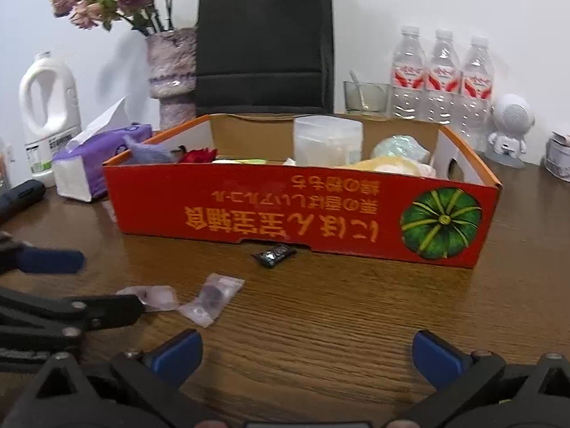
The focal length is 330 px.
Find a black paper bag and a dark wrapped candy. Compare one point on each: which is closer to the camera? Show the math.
Black paper bag: pixel (266, 39), depth: about 48.0 cm
Dark wrapped candy: pixel (274, 255), depth: about 24.2 cm
Comparison: 24.2 < 48.0
Answer: dark wrapped candy
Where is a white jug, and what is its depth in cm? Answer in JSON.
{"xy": [50, 114], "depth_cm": 40.5}
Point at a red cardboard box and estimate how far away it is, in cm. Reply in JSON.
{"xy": [299, 219], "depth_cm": 23.9}
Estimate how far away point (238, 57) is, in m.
0.506
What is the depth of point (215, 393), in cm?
15.1
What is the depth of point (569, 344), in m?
0.165
